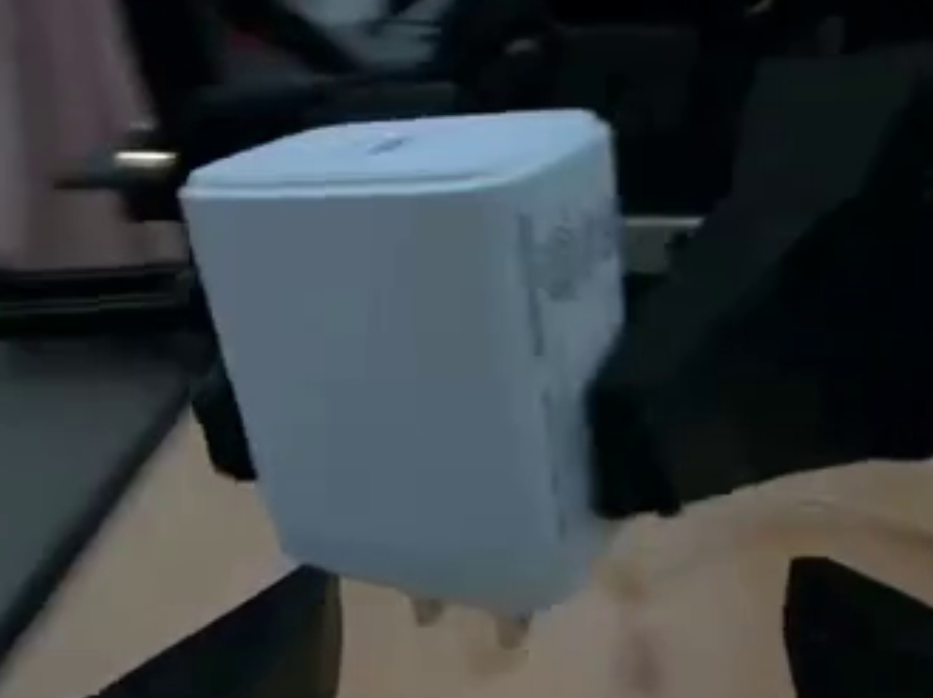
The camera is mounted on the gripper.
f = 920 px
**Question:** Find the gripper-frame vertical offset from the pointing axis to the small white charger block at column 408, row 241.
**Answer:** In the eye-in-hand camera, the up/down gap between the gripper's aim and the small white charger block at column 408, row 241 is 0.045 m up.

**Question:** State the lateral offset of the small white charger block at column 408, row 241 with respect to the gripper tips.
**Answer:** To be in line with the small white charger block at column 408, row 241, the fingertips should slide 0.016 m left.

